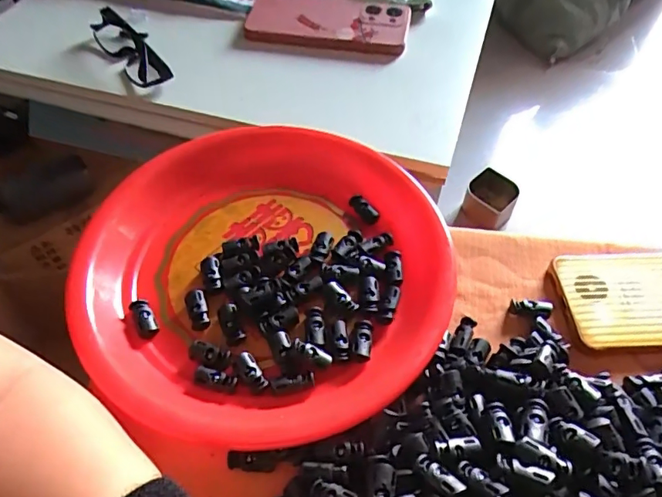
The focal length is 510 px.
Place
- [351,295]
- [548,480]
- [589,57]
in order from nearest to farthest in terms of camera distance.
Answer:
[548,480], [351,295], [589,57]

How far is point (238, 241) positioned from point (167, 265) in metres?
0.053

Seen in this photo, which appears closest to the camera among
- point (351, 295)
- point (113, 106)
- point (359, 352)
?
point (359, 352)

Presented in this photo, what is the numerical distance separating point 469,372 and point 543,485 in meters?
0.079

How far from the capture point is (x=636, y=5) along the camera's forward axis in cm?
175.6

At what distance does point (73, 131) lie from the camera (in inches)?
22.74

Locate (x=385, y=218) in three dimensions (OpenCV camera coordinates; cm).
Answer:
(4.3, -2.4, 40.2)

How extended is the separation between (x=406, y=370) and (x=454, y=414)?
3.9 centimetres

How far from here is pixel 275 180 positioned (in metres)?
0.425

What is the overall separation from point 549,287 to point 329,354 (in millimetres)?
173

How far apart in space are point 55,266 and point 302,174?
1.848ft

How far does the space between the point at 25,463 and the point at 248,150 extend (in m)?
0.279

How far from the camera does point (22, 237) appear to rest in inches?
31.24

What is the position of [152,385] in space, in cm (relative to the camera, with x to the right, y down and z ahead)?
(-11.0, 8.5, 31.6)

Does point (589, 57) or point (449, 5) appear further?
point (589, 57)

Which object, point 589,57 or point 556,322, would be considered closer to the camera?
point 556,322

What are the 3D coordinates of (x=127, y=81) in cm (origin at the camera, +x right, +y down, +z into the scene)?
(-18.8, -15.5, 47.4)

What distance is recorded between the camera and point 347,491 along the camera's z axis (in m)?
0.269

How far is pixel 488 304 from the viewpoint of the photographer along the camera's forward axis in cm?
36.7

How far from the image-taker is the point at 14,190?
2.790 ft

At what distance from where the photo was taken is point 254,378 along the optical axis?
32.1cm

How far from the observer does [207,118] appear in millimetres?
450

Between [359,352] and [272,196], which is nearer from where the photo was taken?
[359,352]
